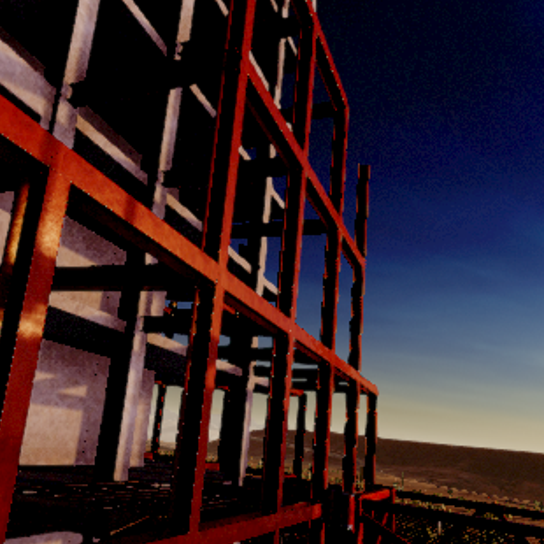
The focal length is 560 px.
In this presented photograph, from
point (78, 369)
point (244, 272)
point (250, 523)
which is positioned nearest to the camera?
point (250, 523)

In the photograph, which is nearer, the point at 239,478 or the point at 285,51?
the point at 239,478

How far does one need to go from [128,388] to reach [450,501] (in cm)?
818

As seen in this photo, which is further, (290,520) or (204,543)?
(290,520)

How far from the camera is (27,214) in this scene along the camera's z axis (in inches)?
208

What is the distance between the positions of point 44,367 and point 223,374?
6850mm

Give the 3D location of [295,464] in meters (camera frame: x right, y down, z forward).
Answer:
(1.01, 9.29, 27.18)

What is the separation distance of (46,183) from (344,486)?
16.5 meters

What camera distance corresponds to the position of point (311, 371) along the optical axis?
20343 mm

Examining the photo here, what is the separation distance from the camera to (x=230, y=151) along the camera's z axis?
31.0 feet

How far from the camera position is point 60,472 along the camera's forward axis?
1461cm

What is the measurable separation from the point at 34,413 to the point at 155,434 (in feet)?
49.3

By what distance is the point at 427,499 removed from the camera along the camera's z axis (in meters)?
7.30

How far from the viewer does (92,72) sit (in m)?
16.7

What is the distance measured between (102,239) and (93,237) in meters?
0.50

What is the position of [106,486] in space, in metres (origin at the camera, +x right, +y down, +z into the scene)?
(-3.34, 4.34, 10.77)

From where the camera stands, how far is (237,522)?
944 centimetres

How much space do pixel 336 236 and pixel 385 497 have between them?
10966 millimetres

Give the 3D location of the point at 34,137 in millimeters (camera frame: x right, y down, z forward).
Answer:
(-2213, -1241, 4978)

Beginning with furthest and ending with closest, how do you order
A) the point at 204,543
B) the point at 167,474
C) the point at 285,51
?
1. the point at 285,51
2. the point at 167,474
3. the point at 204,543

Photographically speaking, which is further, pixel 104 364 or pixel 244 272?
pixel 244 272

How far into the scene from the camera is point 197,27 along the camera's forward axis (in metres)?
20.5

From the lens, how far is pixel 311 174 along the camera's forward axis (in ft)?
46.8
